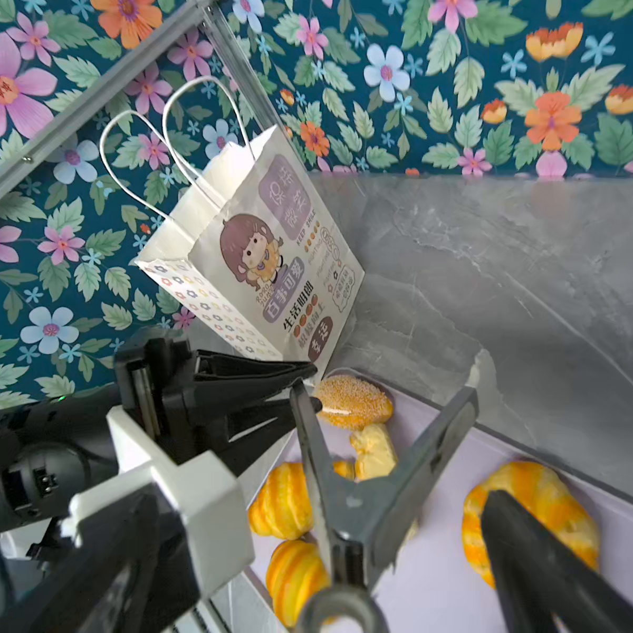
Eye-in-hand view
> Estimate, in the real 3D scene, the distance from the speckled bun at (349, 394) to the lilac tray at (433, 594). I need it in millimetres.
It comes to 199 mm.
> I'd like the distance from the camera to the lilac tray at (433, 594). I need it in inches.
The camera is 13.3 in from the lilac tray at (433, 594).
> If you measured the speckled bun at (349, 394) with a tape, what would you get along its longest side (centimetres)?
Approximately 9.9 cm.
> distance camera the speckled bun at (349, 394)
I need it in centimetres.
The speckled bun at (349, 394) sits about 44.1 cm away.
